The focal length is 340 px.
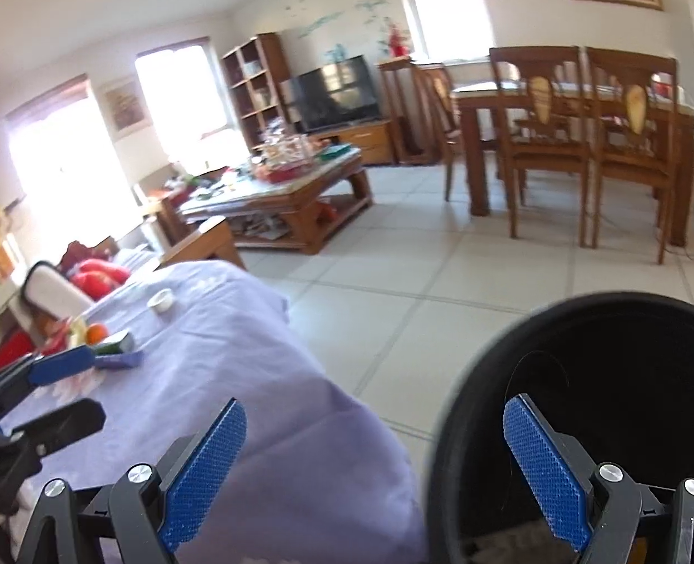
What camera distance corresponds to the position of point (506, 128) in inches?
53.68

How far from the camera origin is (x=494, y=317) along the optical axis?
3.963 feet

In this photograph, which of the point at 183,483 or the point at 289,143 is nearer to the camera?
the point at 183,483

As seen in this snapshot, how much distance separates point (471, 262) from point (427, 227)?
19.00 inches

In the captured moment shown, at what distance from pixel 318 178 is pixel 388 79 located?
167.0cm

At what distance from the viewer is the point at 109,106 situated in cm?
266.7

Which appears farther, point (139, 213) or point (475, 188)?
point (139, 213)

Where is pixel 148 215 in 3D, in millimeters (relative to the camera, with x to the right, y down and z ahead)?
(-2060, -727, 3112)

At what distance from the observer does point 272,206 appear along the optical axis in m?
1.971

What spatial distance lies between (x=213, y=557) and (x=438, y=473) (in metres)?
0.186

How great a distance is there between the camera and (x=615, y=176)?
118.4 centimetres

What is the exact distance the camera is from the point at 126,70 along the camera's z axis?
2.700m

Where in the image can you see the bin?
[620,440]

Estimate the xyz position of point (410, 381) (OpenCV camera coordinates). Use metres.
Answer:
(0.208, 0.325, 1.083)

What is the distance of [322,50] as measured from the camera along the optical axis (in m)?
3.299

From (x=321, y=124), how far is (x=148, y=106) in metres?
2.036

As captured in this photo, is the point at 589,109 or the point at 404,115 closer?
the point at 589,109

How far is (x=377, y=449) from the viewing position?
29.6cm
